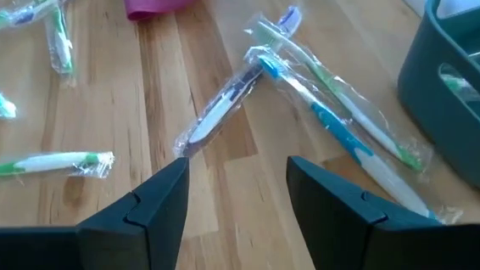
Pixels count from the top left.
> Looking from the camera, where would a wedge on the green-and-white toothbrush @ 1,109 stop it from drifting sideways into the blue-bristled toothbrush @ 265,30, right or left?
Right.
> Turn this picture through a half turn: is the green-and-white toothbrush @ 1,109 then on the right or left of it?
Right.
